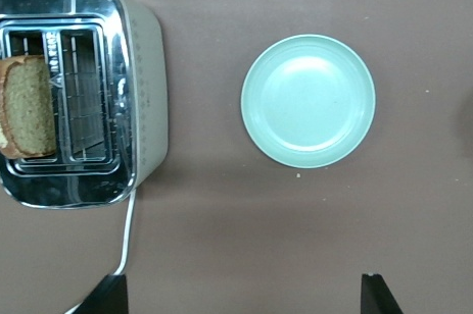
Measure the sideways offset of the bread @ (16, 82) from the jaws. 24.0 centimetres to the left.
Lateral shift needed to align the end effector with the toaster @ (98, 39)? 16.8 centimetres to the left.
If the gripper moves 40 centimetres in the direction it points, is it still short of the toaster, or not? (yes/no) No.
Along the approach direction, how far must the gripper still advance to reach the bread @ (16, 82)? About 23.1 centimetres.
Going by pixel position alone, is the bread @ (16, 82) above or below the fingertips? Above.
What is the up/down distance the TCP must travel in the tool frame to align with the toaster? 13.7 centimetres up.
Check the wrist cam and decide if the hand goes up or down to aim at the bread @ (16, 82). Up.
